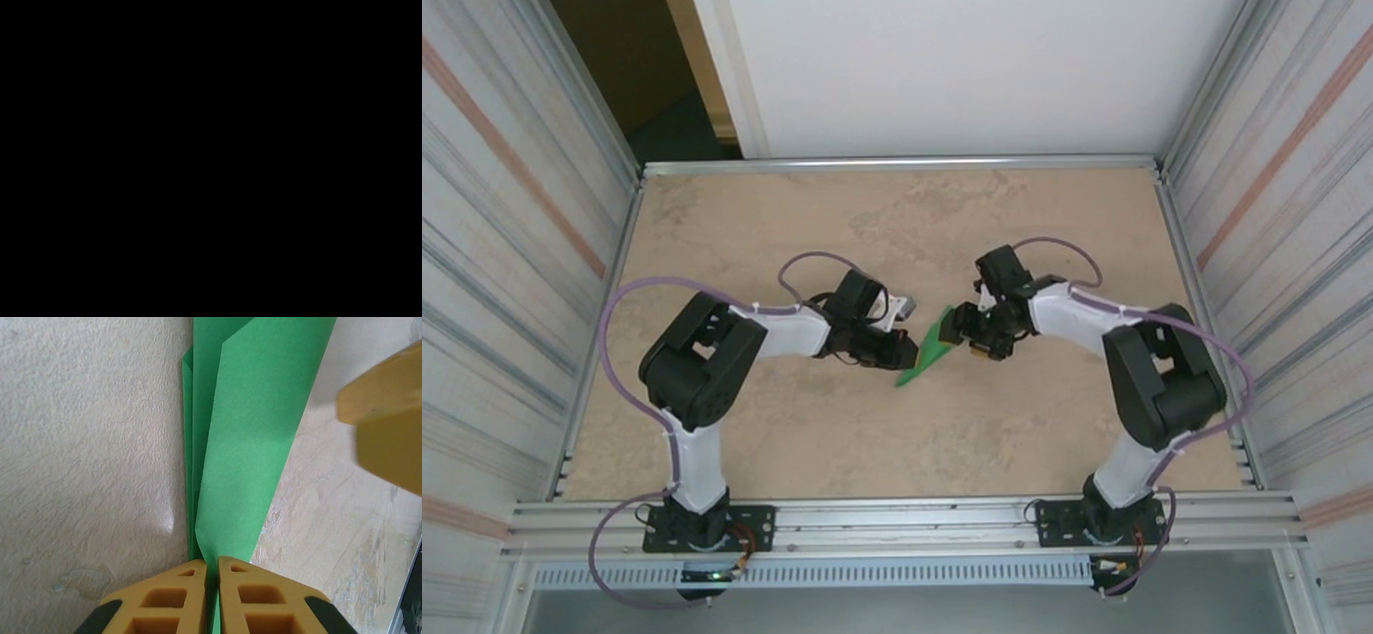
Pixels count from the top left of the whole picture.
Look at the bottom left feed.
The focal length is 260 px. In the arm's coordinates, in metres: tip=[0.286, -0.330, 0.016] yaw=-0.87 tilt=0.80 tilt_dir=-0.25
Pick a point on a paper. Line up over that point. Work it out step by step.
Paper: at (250, 449)
Spot straight below the gripper: (204, 564)
Error right in the image: about 0.013 m
Error up in the image: about 0.043 m
Image right, in the arm's axes = (cos(yaw), sin(yaw)) = (cos(-0.87), sin(-0.87)) = (0.645, -0.764)
Image up, in the arm's axes = (-sin(yaw), cos(yaw)) = (0.764, 0.645)
Move = error right * image right + error up * image up = 0.013 * (0.645, -0.764) + 0.043 * (0.764, 0.645) = (0.041, 0.018) m
New position = tip + move = (0.286, -0.330) + (0.041, 0.018) = (0.327, -0.312) m
Distance to move = sqrt(0.041^2 + 0.018^2) = 0.045 m
Lined up to begin with (within 0.02 m)? 0.045 >= 0.02, so no
